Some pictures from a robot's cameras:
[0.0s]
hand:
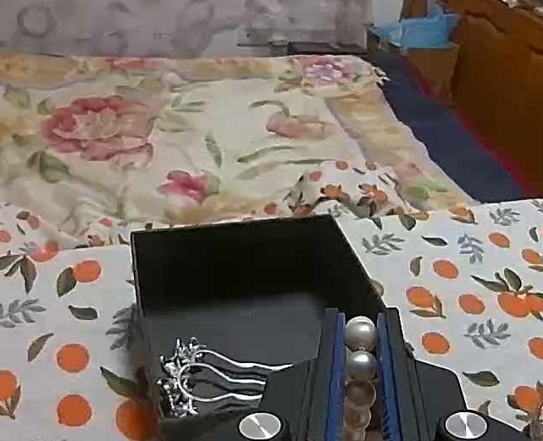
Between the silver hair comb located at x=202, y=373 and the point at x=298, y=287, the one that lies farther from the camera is the point at x=298, y=287.
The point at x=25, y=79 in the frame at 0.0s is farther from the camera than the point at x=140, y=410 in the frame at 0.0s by 91.2 centimeters.
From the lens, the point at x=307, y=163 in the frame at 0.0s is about 102.6 centimeters away.
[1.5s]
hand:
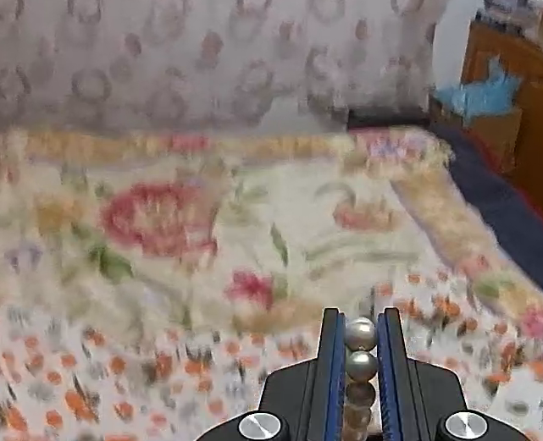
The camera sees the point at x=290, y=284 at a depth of 92.8 centimeters.
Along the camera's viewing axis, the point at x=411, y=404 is 8.5 centimeters out.
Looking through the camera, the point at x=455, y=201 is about 118.4 centimeters away.
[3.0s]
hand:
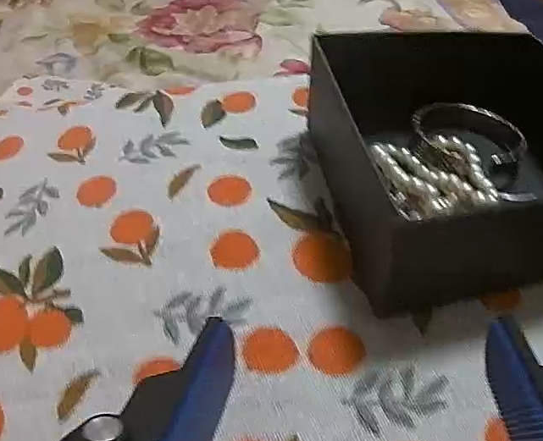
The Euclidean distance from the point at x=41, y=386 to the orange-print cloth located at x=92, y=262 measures 6.1 centimeters.
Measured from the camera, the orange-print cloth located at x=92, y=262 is 21.8 centimeters away.
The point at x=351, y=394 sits 17.5 centimeters from the camera.
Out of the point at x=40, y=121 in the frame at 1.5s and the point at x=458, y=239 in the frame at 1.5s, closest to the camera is the point at x=458, y=239 in the frame at 1.5s.
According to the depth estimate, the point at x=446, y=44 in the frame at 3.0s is 24.9 centimeters from the camera.
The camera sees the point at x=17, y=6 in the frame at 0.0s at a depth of 172.5 centimeters.
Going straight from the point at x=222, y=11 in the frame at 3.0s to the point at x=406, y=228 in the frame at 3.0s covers 100.7 centimeters.
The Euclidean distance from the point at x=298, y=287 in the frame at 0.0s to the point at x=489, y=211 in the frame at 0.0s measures 22.1 centimeters.
